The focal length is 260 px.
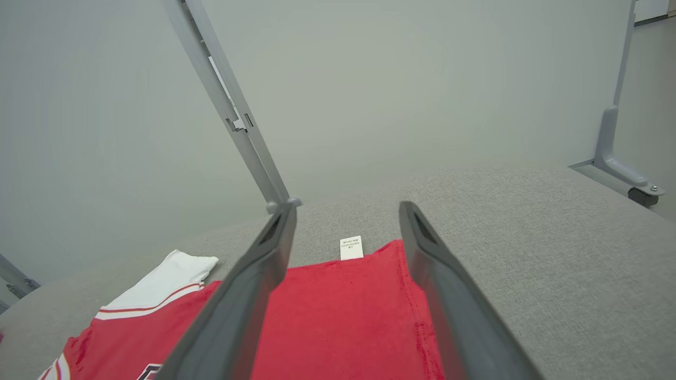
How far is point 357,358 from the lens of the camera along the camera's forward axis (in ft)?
0.696

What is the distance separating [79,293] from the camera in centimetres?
42.2

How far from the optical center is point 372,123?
692 millimetres

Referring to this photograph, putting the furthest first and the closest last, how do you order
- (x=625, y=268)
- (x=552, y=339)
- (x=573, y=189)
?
(x=573, y=189) → (x=625, y=268) → (x=552, y=339)

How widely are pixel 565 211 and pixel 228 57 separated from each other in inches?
26.80

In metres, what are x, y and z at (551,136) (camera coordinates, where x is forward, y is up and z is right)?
(0.746, 0.155, 0.627)

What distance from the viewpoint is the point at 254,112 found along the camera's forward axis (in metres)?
0.659

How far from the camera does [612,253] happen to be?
0.761ft

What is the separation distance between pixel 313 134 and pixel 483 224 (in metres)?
0.495

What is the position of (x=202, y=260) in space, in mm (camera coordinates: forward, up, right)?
(381, -106, -200)

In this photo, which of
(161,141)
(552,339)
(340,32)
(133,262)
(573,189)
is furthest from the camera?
(161,141)

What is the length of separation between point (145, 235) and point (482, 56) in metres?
1.109

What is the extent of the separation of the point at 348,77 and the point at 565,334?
60.2cm

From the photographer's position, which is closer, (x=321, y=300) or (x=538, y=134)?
(x=321, y=300)

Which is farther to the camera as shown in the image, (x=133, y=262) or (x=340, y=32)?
(x=340, y=32)

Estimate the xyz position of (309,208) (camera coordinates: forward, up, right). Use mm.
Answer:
(457, -35, -49)

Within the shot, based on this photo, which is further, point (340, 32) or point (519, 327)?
point (340, 32)

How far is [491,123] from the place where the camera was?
2.344ft

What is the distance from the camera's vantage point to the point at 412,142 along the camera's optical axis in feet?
2.379

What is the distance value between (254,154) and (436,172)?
49.3 cm

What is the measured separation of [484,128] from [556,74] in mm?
220

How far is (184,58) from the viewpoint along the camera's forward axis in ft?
1.955

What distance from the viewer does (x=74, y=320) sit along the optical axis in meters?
0.359
